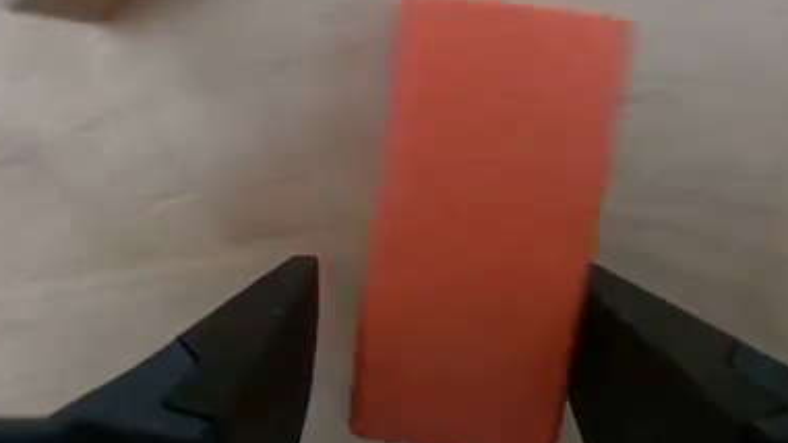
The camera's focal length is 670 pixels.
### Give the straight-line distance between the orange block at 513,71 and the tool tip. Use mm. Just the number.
38

